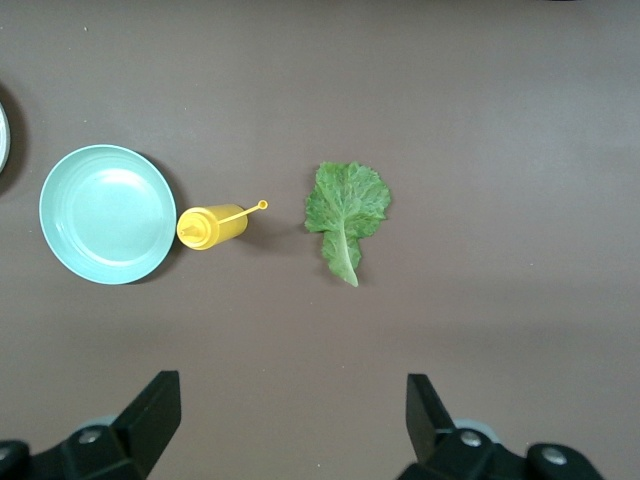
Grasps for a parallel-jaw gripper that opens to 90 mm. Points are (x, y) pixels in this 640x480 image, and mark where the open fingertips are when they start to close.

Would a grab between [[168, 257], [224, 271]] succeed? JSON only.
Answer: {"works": false, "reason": "misses"}

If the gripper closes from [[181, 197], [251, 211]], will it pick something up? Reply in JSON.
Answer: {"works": false, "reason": "slips"}

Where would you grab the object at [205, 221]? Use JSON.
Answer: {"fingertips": [[200, 198], [216, 254]]}

